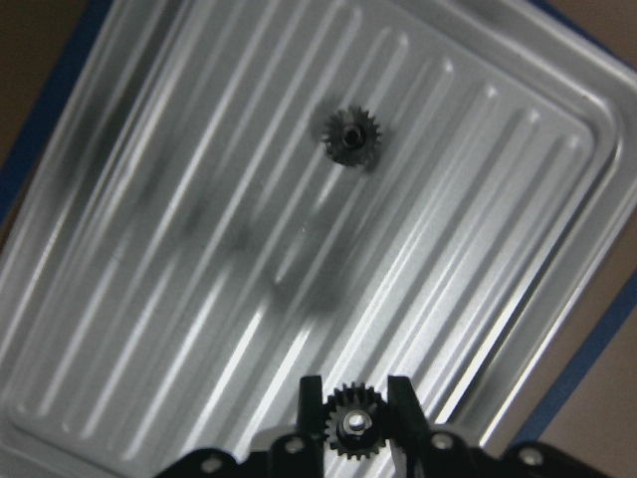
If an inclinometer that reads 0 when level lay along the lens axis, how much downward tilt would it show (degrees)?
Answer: 82 deg.
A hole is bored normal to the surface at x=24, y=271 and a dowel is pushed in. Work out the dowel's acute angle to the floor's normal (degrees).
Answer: 8 deg.
